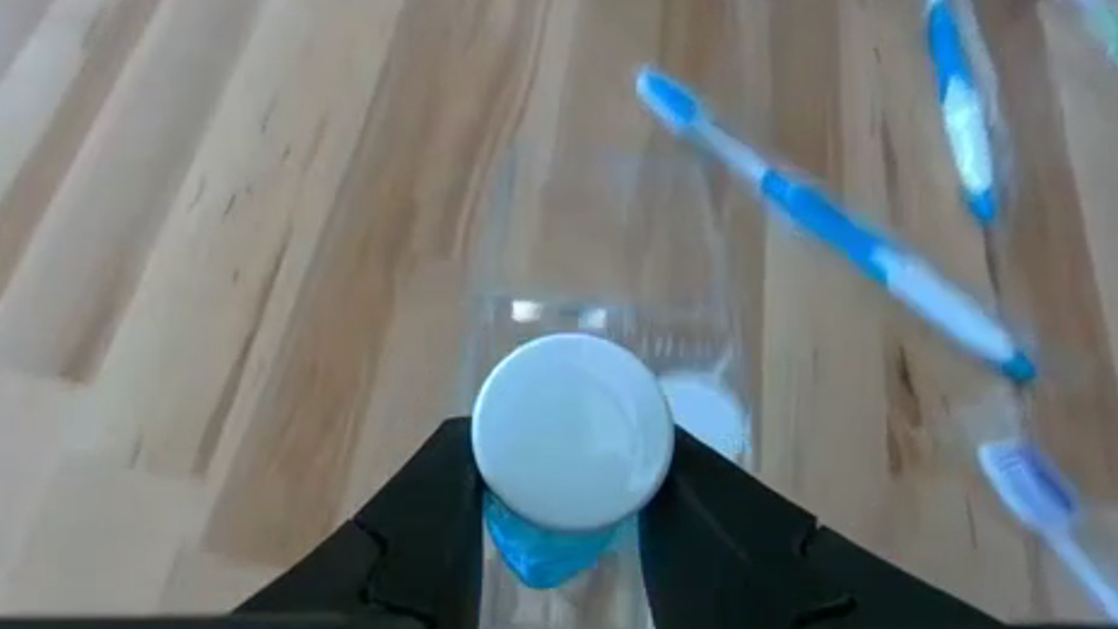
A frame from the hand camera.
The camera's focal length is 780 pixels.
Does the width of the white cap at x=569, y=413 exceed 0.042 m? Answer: No
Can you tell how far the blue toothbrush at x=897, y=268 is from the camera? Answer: 29 cm
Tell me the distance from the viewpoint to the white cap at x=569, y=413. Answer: 9 cm
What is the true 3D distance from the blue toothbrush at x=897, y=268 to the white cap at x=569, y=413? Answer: 25 cm
